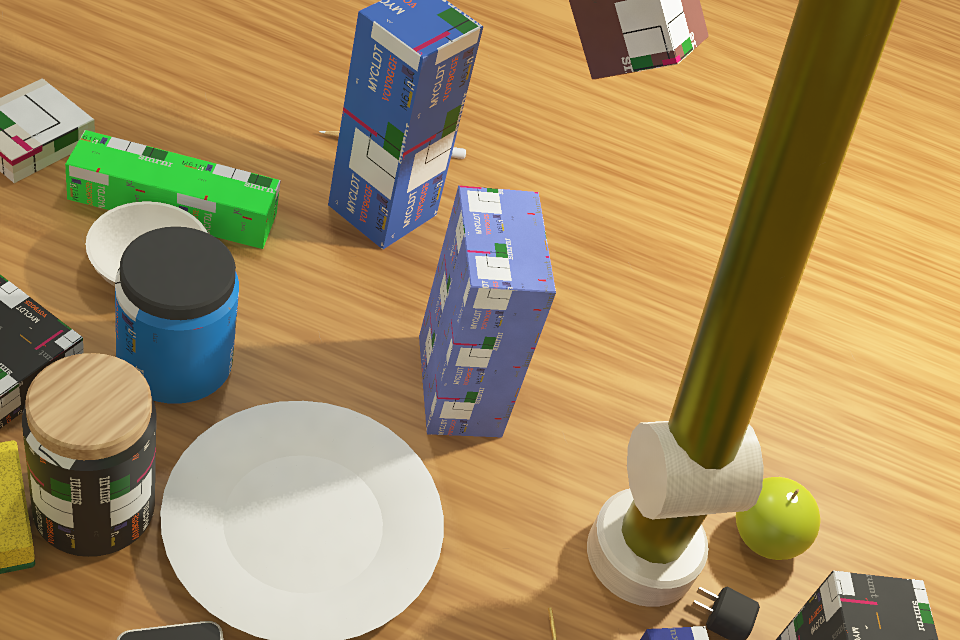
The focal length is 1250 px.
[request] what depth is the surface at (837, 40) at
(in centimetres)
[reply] Approximately 65.0 cm
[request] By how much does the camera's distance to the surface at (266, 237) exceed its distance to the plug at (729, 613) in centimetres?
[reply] Approximately 17.3 cm
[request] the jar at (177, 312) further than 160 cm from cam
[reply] No
